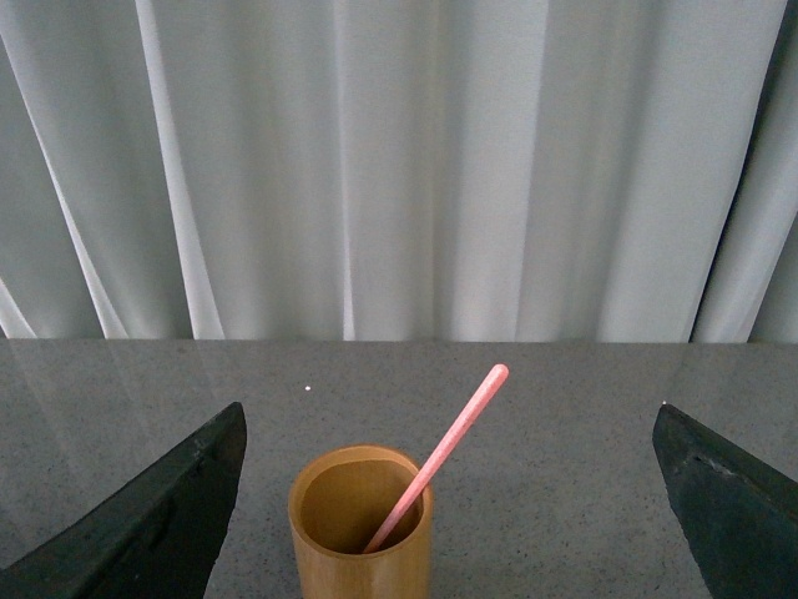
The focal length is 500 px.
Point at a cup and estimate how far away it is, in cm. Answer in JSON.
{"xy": [347, 489], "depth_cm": 31.6}
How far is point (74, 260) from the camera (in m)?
0.644
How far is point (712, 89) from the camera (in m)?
0.498
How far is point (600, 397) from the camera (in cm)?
56.4
